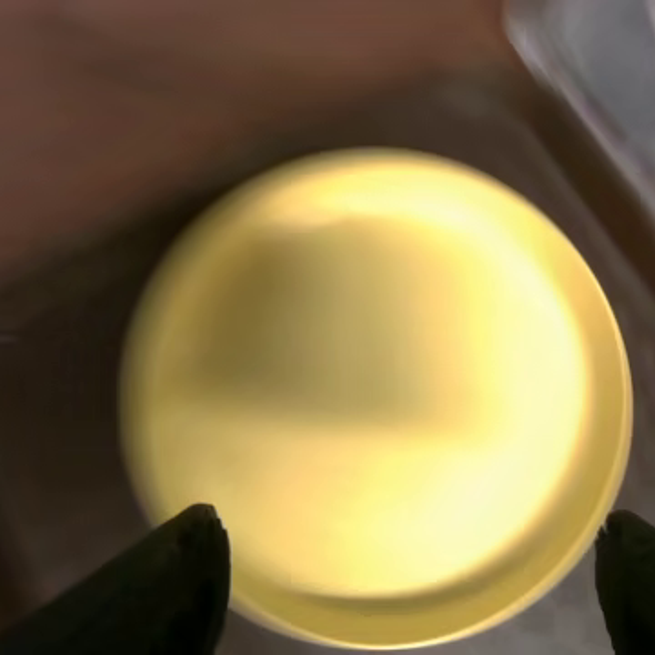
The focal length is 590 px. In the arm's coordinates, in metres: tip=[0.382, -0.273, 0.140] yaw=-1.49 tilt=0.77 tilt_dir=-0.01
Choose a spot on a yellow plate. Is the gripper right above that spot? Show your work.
Yellow plate: at (377, 373)
Spot straight below the gripper: (377, 524)
Gap right in the picture ≈ -0.002 m
Gap up in the picture ≈ 0.058 m
Picture right, in the arm's axes = (cos(yaw), sin(yaw)) = (cos(-1.49), sin(-1.49)) = (0.081, -0.997)
Picture up, in the arm's axes = (-sin(yaw), cos(yaw)) = (0.997, 0.081)
Move = gap right × picture right + gap up × picture up = -0.002 × (0.081, -0.997) + 0.058 × (0.997, 0.081) = (0.058, 0.007) m
Goal = tip + move = (0.382, -0.273) + (0.058, 0.007) = (0.440, -0.266) m
Distance to move = √(0.058² + 0.007²) = 0.058 m
Lined up (within 0.02 m)? 0.058 ≥ 0.02, so no
